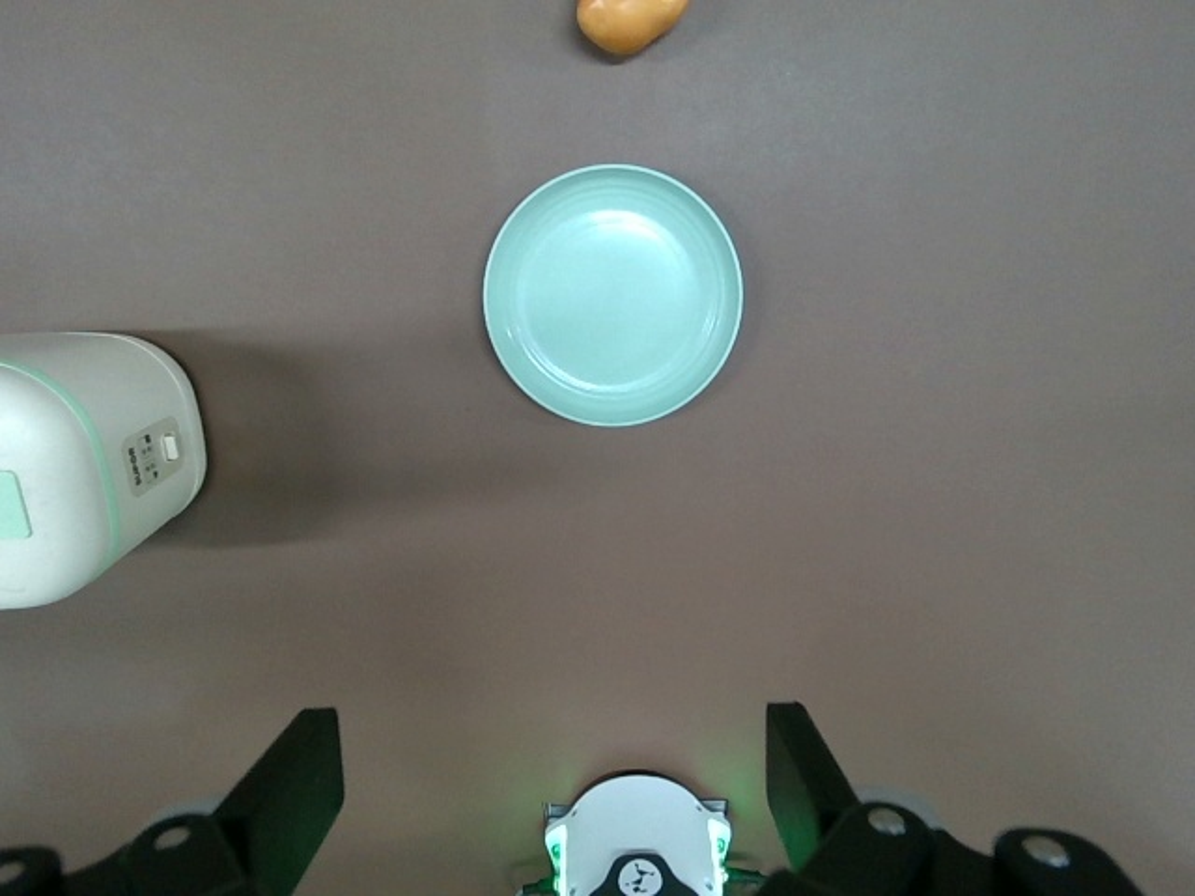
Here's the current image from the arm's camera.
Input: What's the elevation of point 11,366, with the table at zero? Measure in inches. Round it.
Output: It's 6 inches up.
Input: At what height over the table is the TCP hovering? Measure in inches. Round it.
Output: I'd estimate 18 inches.
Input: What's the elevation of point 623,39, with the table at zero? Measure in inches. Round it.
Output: It's 1 inch up.
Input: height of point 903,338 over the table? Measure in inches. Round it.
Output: Its height is 0 inches.
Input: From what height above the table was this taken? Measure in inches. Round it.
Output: It's 23 inches up.
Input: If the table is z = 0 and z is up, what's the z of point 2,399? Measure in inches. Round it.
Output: Its height is 7 inches.
